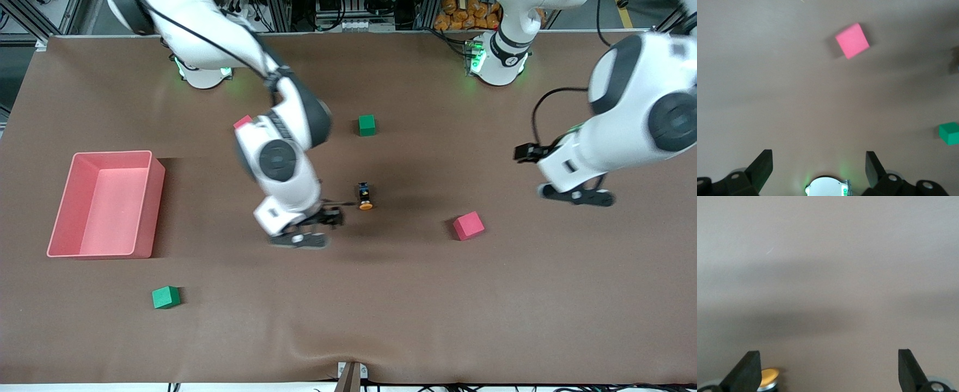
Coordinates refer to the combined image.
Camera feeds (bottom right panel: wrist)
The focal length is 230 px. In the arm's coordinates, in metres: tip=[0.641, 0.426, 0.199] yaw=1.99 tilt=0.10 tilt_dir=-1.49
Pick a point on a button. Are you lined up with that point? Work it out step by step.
Button: pixel (769, 388)
Where the gripper would land: (848, 296)
Error right in the image: about -0.113 m
Error up in the image: about -0.128 m
Image right, in the arm's axes = (cos(yaw), sin(yaw)) = (cos(1.99), sin(1.99)) = (-0.407, 0.913)
Image up, in the arm's axes = (-sin(yaw), cos(yaw)) = (-0.913, -0.407)
Move = error right * image right + error up * image up = -0.113 * (-0.407, 0.913) + (-0.128) * (-0.913, -0.407) = (0.163, -0.051) m
Target = tip + move = (0.641, 0.426) + (0.163, -0.051) = (0.804, 0.375) m
Distance to move = sqrt(0.163^2 + (-0.051)^2) = 0.171 m
Lined up (within 0.02 m)? 0.171 >= 0.02, so no
